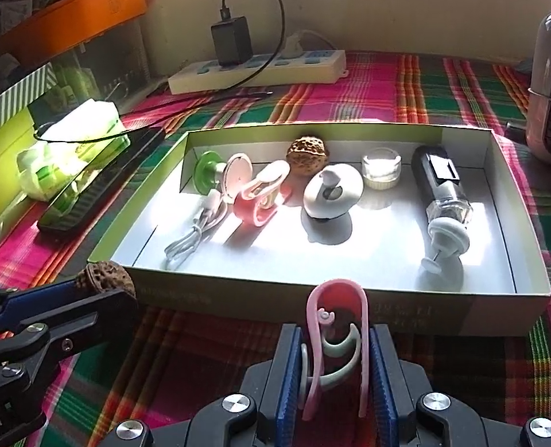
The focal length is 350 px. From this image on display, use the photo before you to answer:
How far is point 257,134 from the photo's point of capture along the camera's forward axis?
0.269 metres

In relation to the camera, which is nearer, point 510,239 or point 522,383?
point 522,383

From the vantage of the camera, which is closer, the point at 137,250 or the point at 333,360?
the point at 333,360

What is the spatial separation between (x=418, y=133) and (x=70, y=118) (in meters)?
0.372

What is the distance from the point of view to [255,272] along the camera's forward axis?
0.203 metres

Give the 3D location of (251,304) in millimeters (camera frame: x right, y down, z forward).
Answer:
(-12, 38, 164)

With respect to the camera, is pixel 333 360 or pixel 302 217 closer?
pixel 333 360

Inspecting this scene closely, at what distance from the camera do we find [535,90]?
0.202 m

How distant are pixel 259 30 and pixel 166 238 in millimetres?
432

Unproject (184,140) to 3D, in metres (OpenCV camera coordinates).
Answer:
(-0.076, -0.068, 0.279)

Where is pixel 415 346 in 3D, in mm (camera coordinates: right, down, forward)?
(64, 58, 148)

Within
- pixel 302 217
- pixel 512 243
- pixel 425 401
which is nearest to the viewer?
pixel 425 401

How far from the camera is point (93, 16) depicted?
405 mm

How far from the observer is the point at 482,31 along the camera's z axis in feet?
1.313

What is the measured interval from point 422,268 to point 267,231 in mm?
98

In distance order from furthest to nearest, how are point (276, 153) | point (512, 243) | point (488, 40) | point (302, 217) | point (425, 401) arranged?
point (488, 40) > point (276, 153) > point (302, 217) > point (512, 243) > point (425, 401)

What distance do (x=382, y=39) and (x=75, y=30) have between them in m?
0.462

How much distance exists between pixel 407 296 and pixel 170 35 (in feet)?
2.057

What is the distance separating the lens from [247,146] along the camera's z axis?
0.278 m

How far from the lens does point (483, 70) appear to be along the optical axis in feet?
1.309

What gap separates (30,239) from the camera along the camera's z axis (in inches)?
11.62

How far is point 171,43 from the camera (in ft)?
1.891

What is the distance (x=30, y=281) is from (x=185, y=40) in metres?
0.494
